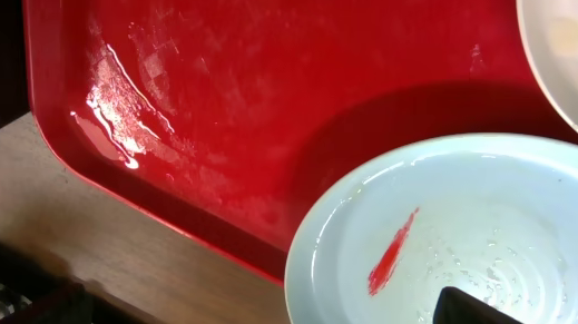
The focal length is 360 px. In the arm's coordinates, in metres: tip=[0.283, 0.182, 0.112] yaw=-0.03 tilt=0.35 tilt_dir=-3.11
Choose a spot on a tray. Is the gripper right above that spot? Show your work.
Tray: at (225, 84)
Spot straight below the gripper: (336, 146)
Error right in the image ≈ -0.065 m
Error up in the image ≈ 0.028 m
Image right, in the arm's axes = (cos(yaw), sin(yaw)) = (cos(-0.03), sin(-0.03)) = (1.000, -0.030)
Image up, in the arm's axes = (-sin(yaw), cos(yaw)) = (0.030, 1.000)
Move = error right · image right + error up · image up = -0.065 · (1.000, -0.030) + 0.028 · (0.030, 1.000) = (-0.064, 0.030) m
Goal = tip + move = (0.283, 0.182) + (-0.064, 0.030) = (0.219, 0.212) m
Length of the move = √((-0.064)² + 0.030²) = 0.071 m
Lined up (within 0.02 m)? 0.071 ≥ 0.02, so no
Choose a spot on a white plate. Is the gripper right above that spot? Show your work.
White plate: at (567, 0)
Spot straight below the gripper: (336, 146)
Error right in the image ≈ 0.080 m
Error up in the image ≈ 0.071 m
Image right, in the arm's axes = (cos(yaw), sin(yaw)) = (cos(-0.03), sin(-0.03)) = (1.000, -0.030)
Image up, in the arm's axes = (-sin(yaw), cos(yaw)) = (0.030, 1.000)
Move = error right · image right + error up · image up = 0.080 · (1.000, -0.030) + 0.071 · (0.030, 1.000) = (0.082, 0.069) m
Goal = tip + move = (0.283, 0.182) + (0.082, 0.069) = (0.365, 0.251) m
Length of the move = √(0.082² + 0.069²) = 0.107 m
Lined up (within 0.02 m)? 0.107 ≥ 0.02, so no
